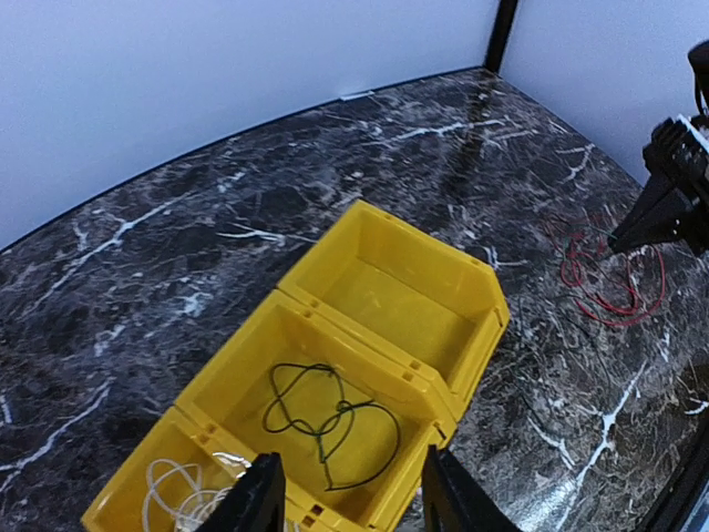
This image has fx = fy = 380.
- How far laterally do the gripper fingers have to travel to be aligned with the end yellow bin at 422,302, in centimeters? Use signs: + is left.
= -7.4
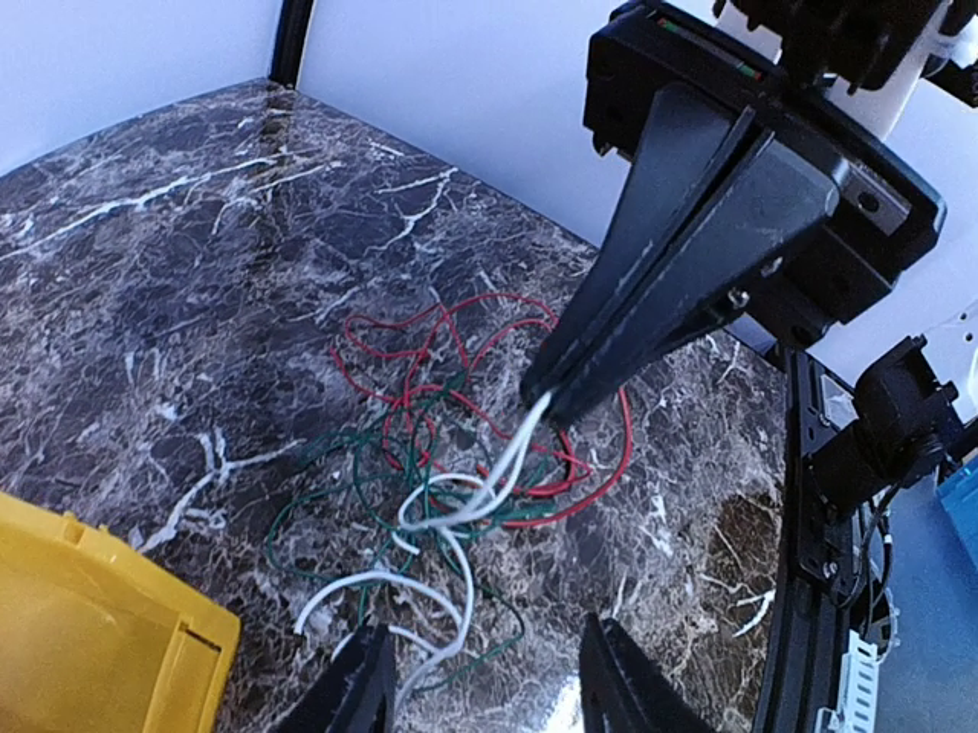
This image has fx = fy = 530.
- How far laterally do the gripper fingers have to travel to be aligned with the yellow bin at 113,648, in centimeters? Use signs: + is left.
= +15.7
